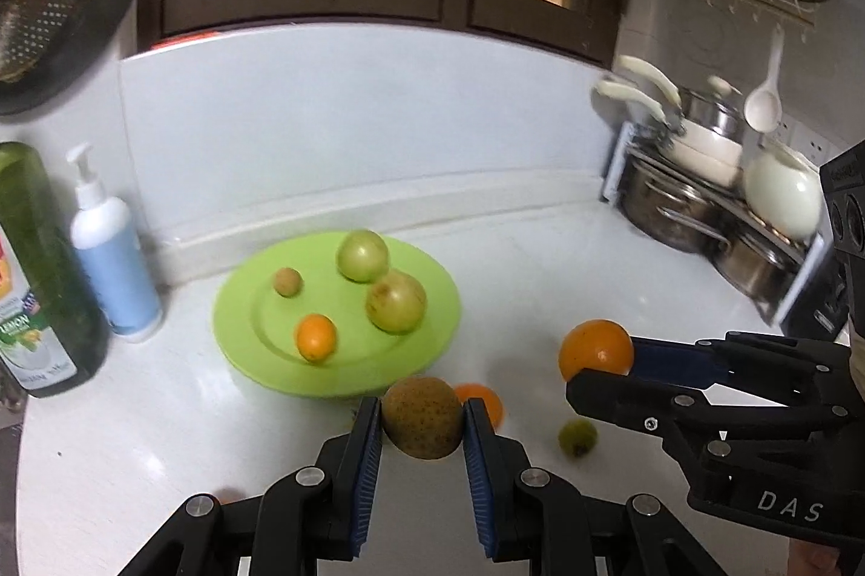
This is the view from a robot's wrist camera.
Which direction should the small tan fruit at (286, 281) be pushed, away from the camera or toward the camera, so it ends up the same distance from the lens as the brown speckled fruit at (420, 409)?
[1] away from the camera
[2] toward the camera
2

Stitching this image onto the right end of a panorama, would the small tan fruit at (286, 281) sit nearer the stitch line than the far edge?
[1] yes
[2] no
1

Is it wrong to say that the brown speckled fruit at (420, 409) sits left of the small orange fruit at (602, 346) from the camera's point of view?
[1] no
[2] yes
1

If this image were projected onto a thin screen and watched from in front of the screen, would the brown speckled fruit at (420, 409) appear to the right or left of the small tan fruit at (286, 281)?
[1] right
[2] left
1

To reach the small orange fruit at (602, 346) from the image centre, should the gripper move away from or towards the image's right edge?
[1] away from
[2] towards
2

